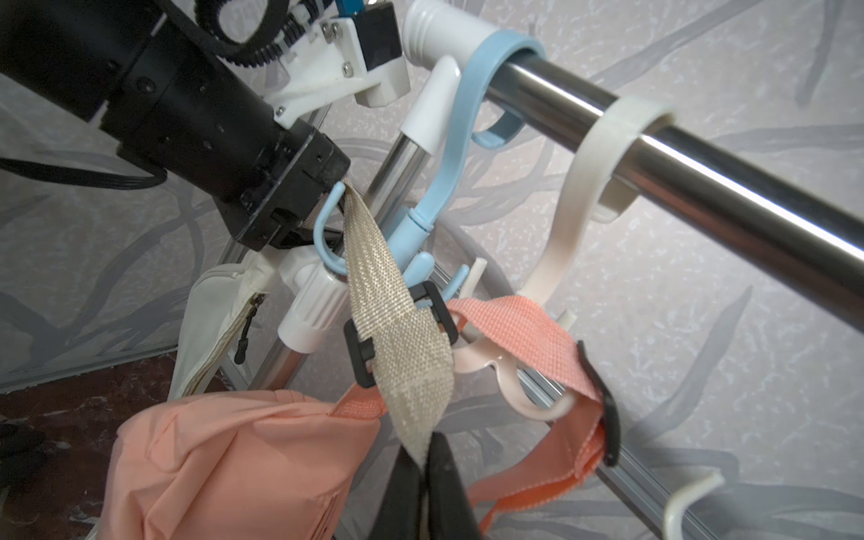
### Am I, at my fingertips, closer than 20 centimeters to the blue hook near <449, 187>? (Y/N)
Y

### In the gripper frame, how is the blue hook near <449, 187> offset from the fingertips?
right 1.1 centimeters, up 5.9 centimeters and forward 7.5 centimeters

